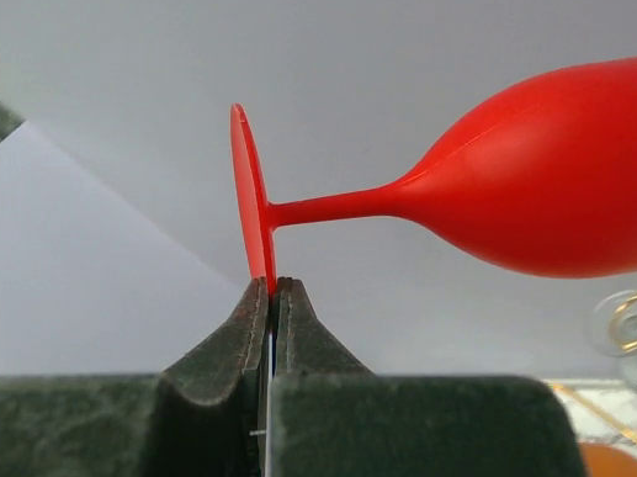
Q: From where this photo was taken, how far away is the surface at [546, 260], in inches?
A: roughly 5.6 inches
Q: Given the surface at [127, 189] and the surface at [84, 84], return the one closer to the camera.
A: the surface at [84, 84]
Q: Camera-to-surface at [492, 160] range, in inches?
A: roughly 5.3 inches
